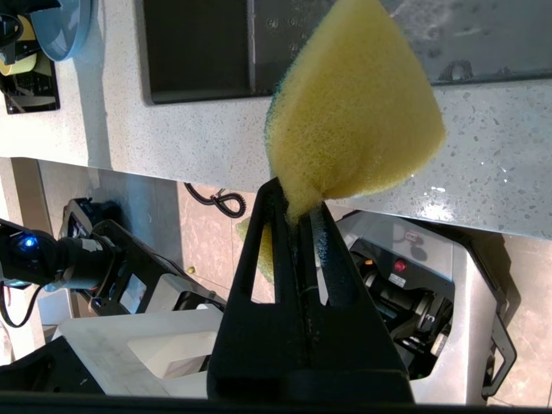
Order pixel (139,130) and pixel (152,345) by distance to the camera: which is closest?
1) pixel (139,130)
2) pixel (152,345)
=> 2
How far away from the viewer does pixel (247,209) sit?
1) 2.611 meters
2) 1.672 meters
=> 2
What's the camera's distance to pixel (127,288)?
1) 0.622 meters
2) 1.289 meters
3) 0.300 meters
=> 1
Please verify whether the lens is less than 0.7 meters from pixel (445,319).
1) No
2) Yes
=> 1
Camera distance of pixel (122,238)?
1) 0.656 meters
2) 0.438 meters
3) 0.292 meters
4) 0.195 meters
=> 1
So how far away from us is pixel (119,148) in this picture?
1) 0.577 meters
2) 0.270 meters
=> 1
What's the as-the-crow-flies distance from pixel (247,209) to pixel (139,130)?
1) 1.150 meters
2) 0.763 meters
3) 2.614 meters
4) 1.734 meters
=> 1
